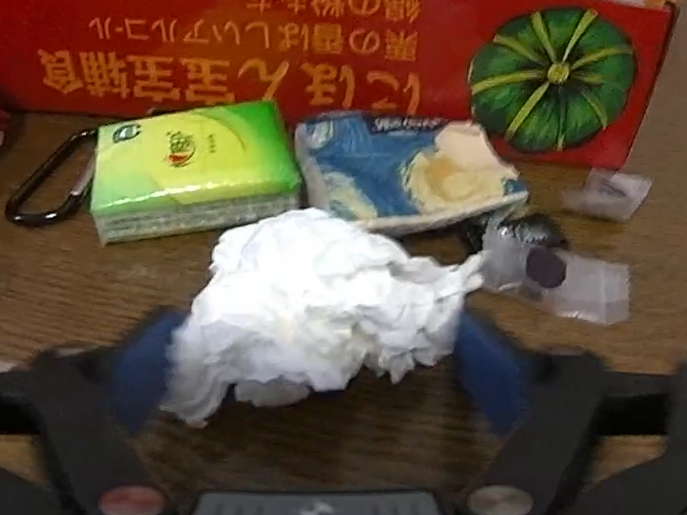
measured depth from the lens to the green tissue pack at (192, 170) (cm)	19.5
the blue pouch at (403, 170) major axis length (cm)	7.1
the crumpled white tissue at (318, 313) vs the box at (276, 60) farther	box
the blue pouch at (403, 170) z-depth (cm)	19.5
